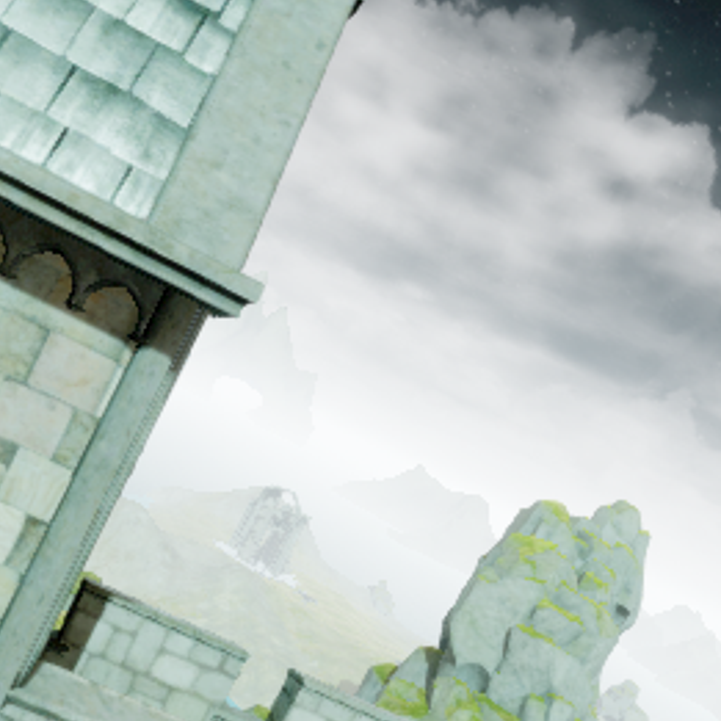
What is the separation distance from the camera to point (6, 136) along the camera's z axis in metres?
5.91

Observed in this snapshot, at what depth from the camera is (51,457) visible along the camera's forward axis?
6.63 m

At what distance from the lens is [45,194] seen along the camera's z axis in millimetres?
5840

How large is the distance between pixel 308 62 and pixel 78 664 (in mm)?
7250

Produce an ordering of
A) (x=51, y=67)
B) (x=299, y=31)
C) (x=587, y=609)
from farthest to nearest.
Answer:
(x=587, y=609) → (x=299, y=31) → (x=51, y=67)

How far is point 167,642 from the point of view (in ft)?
34.0

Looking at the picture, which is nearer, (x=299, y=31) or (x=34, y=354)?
(x=34, y=354)

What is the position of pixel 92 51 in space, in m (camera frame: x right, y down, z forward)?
(-2.03, -2.30, 6.52)

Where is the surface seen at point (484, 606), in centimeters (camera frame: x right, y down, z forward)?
(655, 1383, 5044)

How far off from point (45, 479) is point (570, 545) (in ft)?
176

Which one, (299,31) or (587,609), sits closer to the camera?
(299,31)

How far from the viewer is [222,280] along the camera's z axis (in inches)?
246

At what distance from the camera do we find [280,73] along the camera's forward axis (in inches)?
284

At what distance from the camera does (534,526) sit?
5795 cm

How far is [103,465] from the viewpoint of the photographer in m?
6.70

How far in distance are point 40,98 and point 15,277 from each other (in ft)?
4.29

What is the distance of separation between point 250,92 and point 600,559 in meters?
57.5

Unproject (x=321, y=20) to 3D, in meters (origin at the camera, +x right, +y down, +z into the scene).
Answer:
(-0.39, -2.78, 7.61)

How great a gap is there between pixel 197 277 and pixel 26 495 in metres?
2.24

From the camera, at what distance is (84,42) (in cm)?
652

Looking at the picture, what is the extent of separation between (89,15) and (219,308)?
2492mm

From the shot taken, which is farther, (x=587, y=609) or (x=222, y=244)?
(x=587, y=609)

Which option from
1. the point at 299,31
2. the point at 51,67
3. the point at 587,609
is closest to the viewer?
the point at 51,67
